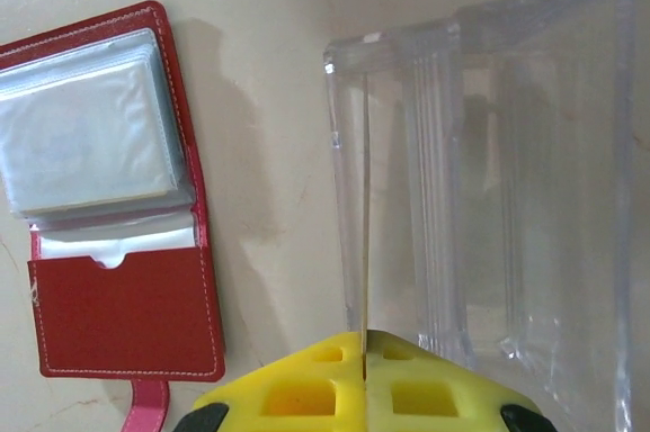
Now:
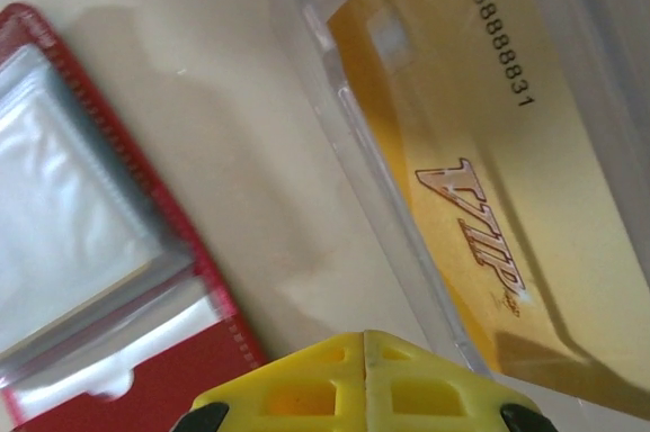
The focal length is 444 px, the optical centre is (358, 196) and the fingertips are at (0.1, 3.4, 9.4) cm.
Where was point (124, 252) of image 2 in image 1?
[154, 178]
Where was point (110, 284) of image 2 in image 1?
[137, 194]
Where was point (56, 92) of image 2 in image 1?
[154, 65]
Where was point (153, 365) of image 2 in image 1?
[140, 257]
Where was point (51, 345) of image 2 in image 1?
[80, 216]
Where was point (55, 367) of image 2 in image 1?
[75, 231]
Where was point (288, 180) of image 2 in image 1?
[273, 177]
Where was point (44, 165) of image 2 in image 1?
[128, 105]
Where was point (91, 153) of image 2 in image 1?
[160, 110]
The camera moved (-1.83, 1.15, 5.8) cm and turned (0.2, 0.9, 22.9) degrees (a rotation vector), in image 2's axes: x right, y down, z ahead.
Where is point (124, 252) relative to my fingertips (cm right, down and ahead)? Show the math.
In image 1: (154, 178)
Lens distortion: small
Corrected for the turn = (154, 178) rotated by (-0.2, -0.9, -22.9) degrees = (155, 262)
Disparity in x = 155 - 124 = 31 px
Pixels from centre = 155 - 358 = -203 px
Depth = (focal length · move right - pixels from centre · move ahead) / disparity = (444 · (-1.83) - (-203) · 5.8) / 31 = (-812.52 - (-1177.4)) / 31 = 364.88 / 31 = 11.8 cm
Right of the camera = (x - centre x) · depth / focal length = (124 - 358) · 11.8 / 444 = -6.2 cm
Down from the camera = (y - centre y) · depth / focal length = (252 - 196) · 11.8 / 444 = 1.5 cm
From the fingertips = (right, down, depth) - fingertips = (-6.2, 1.5, 11.8) - (0.1, 3.4, 9.4) = (-6.3, -1.9, 2.4) cm
Between the fingers? no
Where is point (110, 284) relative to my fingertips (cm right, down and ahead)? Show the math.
In image 1: (137, 194)
Lens distortion: small
Corrected for the turn = (137, 194) rotated by (-0.2, -0.9, -22.9) degrees = (145, 284)
Disparity in x = 145 - 110 = 35 px
Pixels from centre = 145 - 358 = -213 px
Depth = (focal length · move right - pixels from centre · move ahead) / disparity = (444 · (-1.83) - (-213) · 5.8) / 35 = (-812.52 - (-1235.4)) / 35 = 422.88 / 35 = 12.1 cm
Right of the camera = (x - centre x) · depth / focal length = (110 - 358) · 12.1 / 444 = -6.8 cm
Down from the camera = (y - centre y) · depth / focal length = (284 - 196) · 12.1 / 444 = 2.4 cm
From the fingertips = (right, down, depth) - fingertips = (-6.8, 2.4, 12.1) - (0.1, 3.4, 9.4) = (-6.9, -1.0, 2.7) cm
Between the fingers? no
